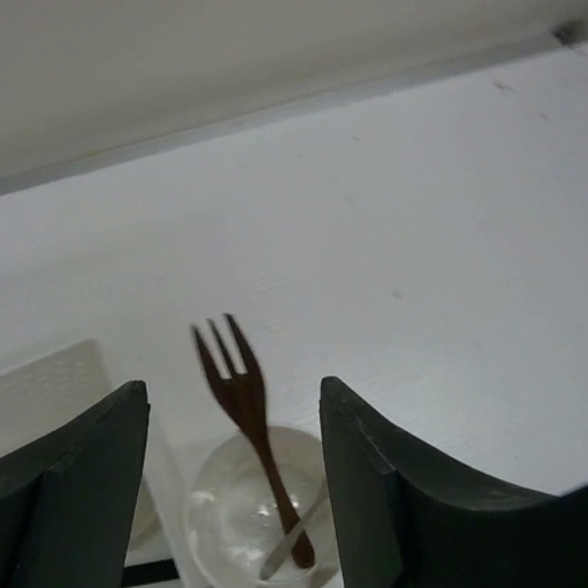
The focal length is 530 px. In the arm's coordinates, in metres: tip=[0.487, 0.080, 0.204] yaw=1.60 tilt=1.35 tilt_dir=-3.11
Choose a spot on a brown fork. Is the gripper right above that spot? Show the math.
Brown fork: pixel (239, 392)
Going straight down, the gripper lands at: (259, 488)
Offset right in the image ≈ -0.004 m
Offset up in the image ≈ 0.027 m
Image right, in the arm's axes = (cos(yaw), sin(yaw)) = (cos(1.60), sin(1.60)) = (-0.029, 1.000)
Image up, in the arm's axes = (-sin(yaw), cos(yaw)) = (-1.000, -0.029)
Move = offset right × image right + offset up × image up = -0.004 × (-0.029, 1.000) + 0.027 × (-1.000, -0.029) = (-0.027, -0.005) m
New position = tip + move = (0.487, 0.080) + (-0.027, -0.005) = (0.460, 0.075) m
Length of the move = √((-0.027)² + (-0.005)²) = 0.027 m
Lined up (within 0.02 m)? 0.027 ≥ 0.02, so no
